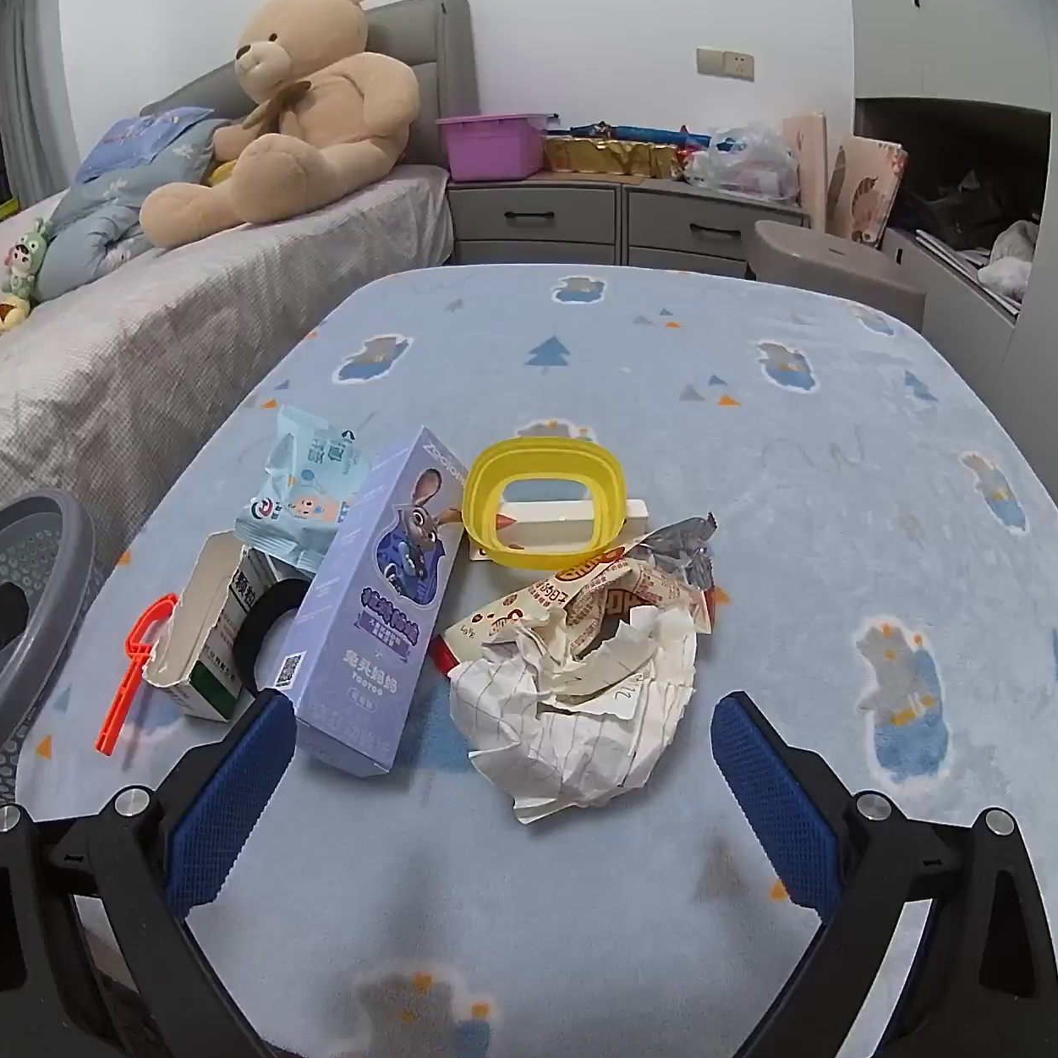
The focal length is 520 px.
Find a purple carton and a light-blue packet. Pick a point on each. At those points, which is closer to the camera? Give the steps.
Purple carton: at (360, 633), depth ~ 17.5 cm
Light-blue packet: at (318, 469), depth ~ 24.4 cm
Compare the depths: 17.5 < 24.4
Answer: purple carton
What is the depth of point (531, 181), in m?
1.086
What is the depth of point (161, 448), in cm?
56.7
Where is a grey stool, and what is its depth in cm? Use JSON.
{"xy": [783, 252], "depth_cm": 57.5}
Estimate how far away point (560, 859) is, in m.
0.155
